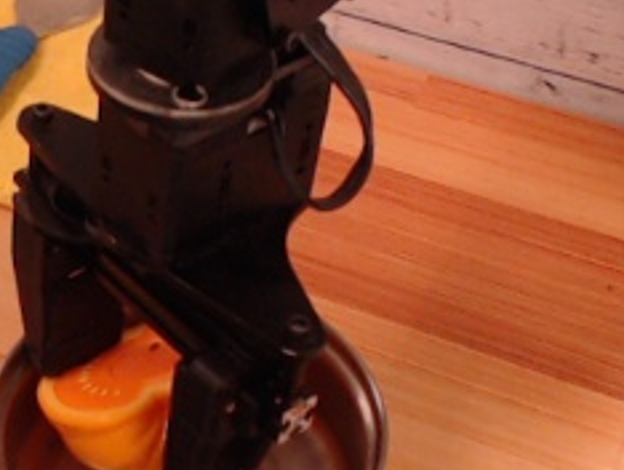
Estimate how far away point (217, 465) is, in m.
0.390
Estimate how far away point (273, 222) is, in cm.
37.1
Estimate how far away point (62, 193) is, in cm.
39.4
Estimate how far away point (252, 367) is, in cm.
35.5
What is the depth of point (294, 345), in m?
0.341
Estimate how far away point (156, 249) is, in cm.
35.6
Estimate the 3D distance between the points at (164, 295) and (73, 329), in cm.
5.0
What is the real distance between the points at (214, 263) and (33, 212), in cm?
5.4
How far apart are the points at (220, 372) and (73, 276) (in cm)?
6.9
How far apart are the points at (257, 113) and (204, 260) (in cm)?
3.6
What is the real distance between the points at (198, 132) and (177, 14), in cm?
2.8
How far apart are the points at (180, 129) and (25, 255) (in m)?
0.080
